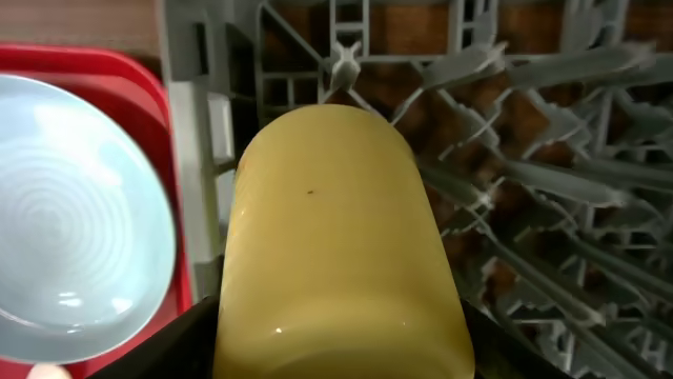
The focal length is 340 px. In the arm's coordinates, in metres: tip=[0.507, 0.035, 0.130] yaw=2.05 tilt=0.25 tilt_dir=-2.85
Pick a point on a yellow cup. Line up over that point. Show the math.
Yellow cup: pixel (340, 304)
Spot straight below the gripper: (325, 207)
Gap right in the image ≈ 0.001 m
Gap up in the image ≈ 0.019 m (measured in the arm's xy plane; from this camera angle, the point appears below the landing spot)
Image right, in the arm's axes = (cos(yaw), sin(yaw)) = (cos(2.05), sin(2.05)) = (-0.461, 0.887)
Image up, in the arm's axes = (-sin(yaw), cos(yaw)) = (-0.887, -0.461)
Move = gap right × image right + gap up × image up = 0.001 × (-0.461, 0.887) + 0.019 × (-0.887, -0.461) = (-0.017, -0.008) m
Target = tip + move = (0.507, 0.035) + (-0.017, -0.008) = (0.490, 0.027) m
Length of the move = √((-0.017)² + (-0.008)²) = 0.019 m
Already lined up (within 0.02 m)? 0.019 < 0.02, so yes
